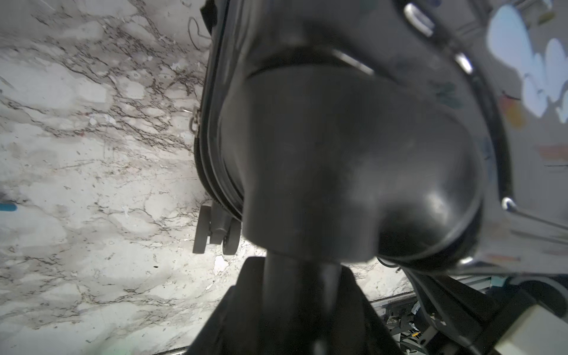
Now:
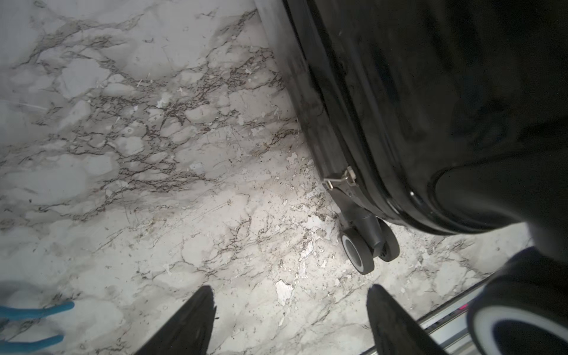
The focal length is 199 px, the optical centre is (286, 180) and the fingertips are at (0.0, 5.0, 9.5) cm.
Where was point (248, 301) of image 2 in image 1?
[188, 262]
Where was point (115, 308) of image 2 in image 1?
[60, 226]
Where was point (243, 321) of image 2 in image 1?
[177, 276]
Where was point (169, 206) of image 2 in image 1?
[148, 159]
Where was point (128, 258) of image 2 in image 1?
[91, 187]
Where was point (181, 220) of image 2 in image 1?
[155, 175]
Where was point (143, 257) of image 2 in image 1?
[106, 193]
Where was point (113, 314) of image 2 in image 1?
[56, 231]
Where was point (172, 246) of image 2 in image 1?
[137, 194]
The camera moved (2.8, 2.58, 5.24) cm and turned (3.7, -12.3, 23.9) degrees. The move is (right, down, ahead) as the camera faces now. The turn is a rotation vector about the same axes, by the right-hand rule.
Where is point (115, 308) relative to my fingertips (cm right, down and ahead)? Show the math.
In image 1: (60, 226)
Lens distortion: small
With the camera's turn undone = (60, 226) rotated by (-3.7, 12.3, -23.9) degrees = (167, 298)
Shift in x = 167 - 115 = 52 px
Pixels from centre = 167 - 286 = -119 px
Depth = (focal length * move right - pixels from centre * move ahead) / shift = (199 * 2.8 - (-119) * 5.24) / 52 = (557.2 - (-623.56)) / 52 = 1180.76 / 52 = 22.7 cm
Right of the camera ~ -19.6 cm
Down from the camera ~ 13.7 cm
Offset = (right, down, depth) - fingertips = (-19.6, 13.7, 22.7) - (0.0, 5.0, 9.5) = (-19.6, 8.7, 13.2) cm
Would the fingertips close on that exact spot? no
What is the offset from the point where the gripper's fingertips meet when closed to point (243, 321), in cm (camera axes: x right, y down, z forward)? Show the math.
In image 1: (177, 276)
Lens distortion: small, but non-square pixels can throw off triangulation
Estimated depth ~ 25.5 cm
Right of the camera ~ -5.5 cm
Down from the camera ~ 16.9 cm
Offset = (right, down, depth) - fingertips = (-5.5, 16.9, 25.5) - (0.0, 5.0, 9.5) = (-5.5, 11.9, 16.0) cm
Would the fingertips close on that exact spot? no
